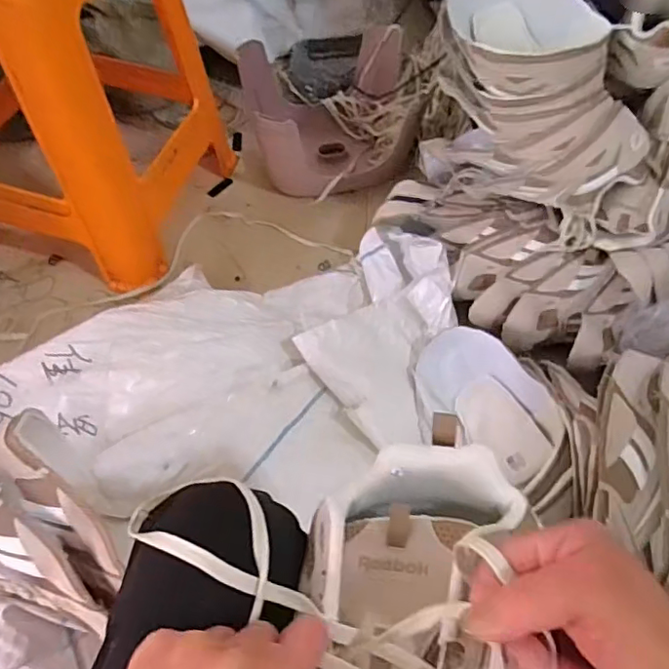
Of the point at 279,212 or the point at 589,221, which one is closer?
the point at 589,221

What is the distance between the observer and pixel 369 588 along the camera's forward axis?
298 millimetres

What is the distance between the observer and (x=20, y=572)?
1.600ft

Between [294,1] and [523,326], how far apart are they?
0.879 meters

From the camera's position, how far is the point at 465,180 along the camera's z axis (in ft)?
2.742

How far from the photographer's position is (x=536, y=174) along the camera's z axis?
693mm

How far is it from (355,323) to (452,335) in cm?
13.4

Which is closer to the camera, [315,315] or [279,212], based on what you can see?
[315,315]

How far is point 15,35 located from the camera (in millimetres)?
617

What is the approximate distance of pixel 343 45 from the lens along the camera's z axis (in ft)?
3.530

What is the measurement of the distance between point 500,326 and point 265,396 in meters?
0.339

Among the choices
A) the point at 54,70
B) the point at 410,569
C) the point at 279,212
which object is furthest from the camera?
the point at 279,212

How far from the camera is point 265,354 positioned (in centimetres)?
76.5

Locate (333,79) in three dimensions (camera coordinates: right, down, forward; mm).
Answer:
(-3, -501, 1110)

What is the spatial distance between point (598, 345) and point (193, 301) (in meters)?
0.544

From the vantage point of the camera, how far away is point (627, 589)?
215 mm

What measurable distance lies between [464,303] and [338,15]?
799 millimetres

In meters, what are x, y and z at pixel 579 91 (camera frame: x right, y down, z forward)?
(0.294, -0.291, 0.677)

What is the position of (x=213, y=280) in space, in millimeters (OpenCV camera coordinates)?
(-194, -86, 902)

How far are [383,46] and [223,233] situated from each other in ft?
1.475

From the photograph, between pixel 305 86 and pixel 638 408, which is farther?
pixel 305 86

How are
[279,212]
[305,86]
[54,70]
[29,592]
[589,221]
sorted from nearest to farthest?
[29,592] < [54,70] < [589,221] < [279,212] < [305,86]

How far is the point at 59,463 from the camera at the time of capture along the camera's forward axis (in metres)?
0.588
